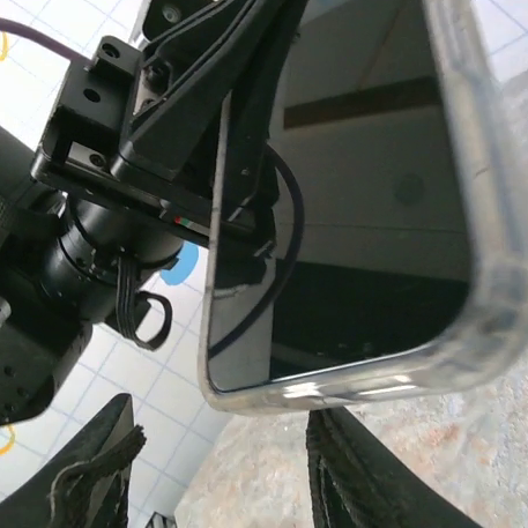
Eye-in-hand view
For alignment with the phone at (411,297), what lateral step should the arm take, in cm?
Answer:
right by 2.7cm
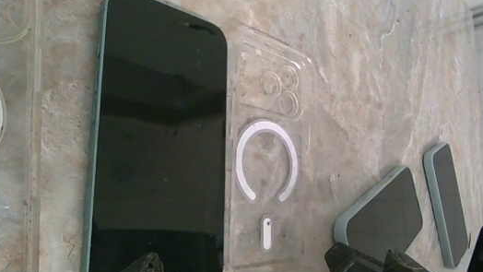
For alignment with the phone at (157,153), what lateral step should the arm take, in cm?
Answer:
left by 5.5cm
